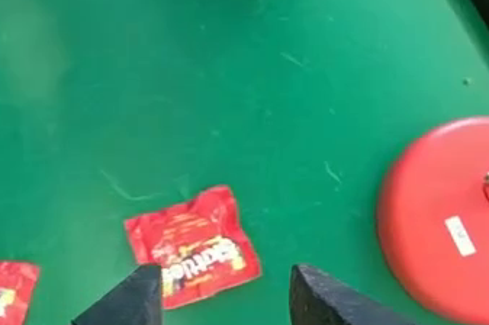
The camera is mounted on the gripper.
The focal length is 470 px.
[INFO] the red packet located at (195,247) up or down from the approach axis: down
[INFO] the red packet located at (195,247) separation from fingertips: 0.23 metres
